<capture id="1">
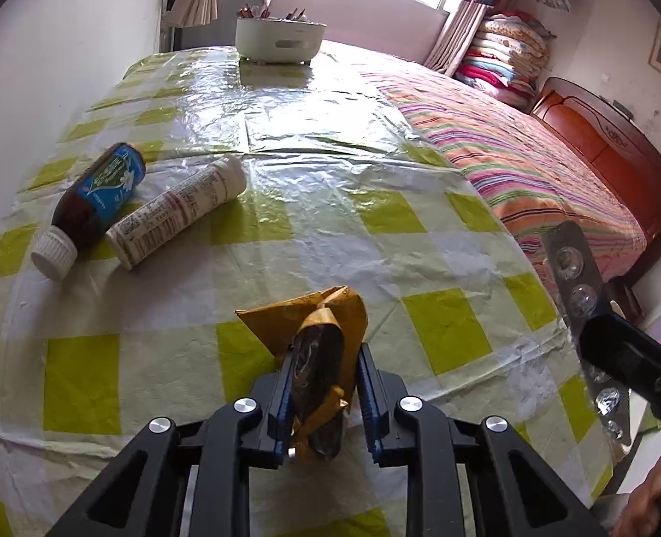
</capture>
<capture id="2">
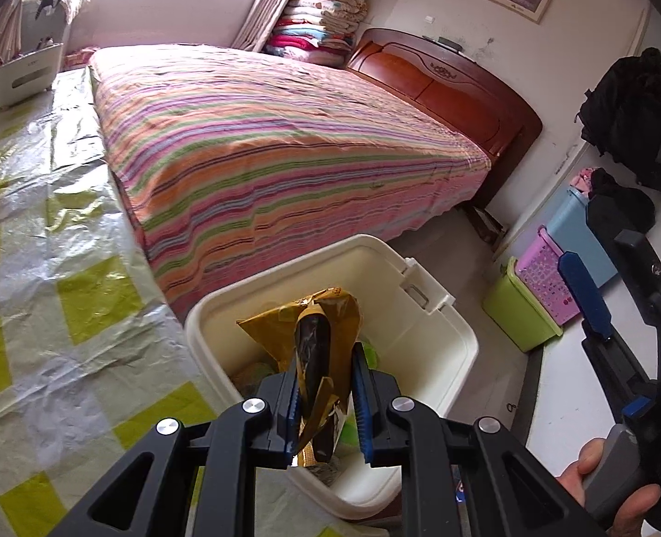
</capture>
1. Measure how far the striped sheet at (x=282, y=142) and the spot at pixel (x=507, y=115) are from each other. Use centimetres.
195.3cm
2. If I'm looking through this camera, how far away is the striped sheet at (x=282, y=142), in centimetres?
38.5cm
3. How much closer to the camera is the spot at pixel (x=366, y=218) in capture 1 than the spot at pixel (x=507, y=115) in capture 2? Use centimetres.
127.9cm
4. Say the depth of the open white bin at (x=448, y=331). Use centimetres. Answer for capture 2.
26.7cm
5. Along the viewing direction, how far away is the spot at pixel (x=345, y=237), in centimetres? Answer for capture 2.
69.5cm
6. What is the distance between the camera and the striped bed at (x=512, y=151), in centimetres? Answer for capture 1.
49.5cm
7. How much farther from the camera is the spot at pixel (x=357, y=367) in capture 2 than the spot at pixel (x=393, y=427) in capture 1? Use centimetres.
3.1cm
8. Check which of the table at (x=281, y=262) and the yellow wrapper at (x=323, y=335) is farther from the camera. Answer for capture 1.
The table
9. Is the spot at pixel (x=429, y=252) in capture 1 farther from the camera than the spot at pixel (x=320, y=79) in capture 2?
No
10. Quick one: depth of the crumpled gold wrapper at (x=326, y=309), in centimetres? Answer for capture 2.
10.9cm
